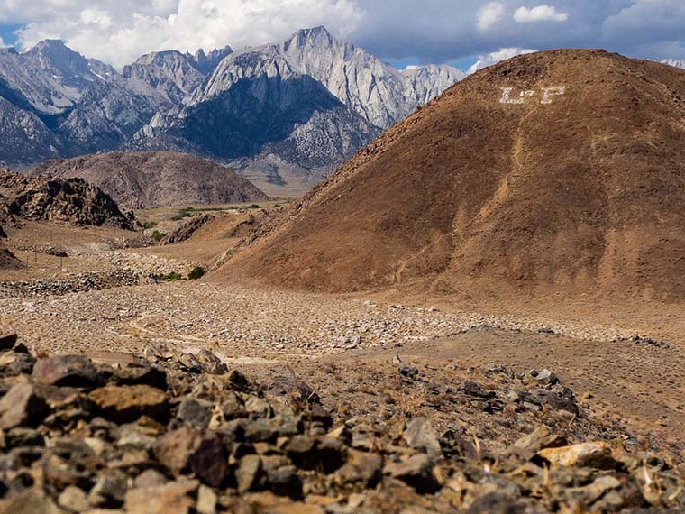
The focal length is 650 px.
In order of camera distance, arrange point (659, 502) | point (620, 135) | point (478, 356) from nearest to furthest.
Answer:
1. point (659, 502)
2. point (478, 356)
3. point (620, 135)

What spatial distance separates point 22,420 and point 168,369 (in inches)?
213

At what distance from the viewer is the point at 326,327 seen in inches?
1125

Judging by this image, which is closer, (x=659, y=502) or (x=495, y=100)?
(x=659, y=502)

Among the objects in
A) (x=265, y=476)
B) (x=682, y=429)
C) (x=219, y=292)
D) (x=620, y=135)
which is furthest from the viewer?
(x=620, y=135)

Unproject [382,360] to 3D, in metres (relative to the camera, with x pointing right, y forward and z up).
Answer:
(1.17, 19.88, -3.07)

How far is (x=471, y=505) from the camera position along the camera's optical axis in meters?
7.07

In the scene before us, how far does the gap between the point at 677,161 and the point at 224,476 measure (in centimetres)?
4598

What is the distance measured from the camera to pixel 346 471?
7.38m

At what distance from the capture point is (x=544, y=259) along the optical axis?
4012 centimetres

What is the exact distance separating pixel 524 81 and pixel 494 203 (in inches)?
571

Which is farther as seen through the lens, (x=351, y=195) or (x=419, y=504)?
(x=351, y=195)

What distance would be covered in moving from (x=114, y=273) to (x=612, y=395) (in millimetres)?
41885

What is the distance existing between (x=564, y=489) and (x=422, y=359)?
39.8 ft

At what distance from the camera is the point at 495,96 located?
53.0 meters

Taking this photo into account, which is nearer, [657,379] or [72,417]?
[72,417]

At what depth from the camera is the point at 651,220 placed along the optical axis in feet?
136

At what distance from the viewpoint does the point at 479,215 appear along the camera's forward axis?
1749 inches

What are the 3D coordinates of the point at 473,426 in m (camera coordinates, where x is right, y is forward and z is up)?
(2.72, 14.15, -3.53)

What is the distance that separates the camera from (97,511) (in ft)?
17.8

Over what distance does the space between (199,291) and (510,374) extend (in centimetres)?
2314

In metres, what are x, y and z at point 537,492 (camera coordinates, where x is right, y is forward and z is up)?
(2.26, 7.97, -2.74)

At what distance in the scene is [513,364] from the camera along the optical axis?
20154mm
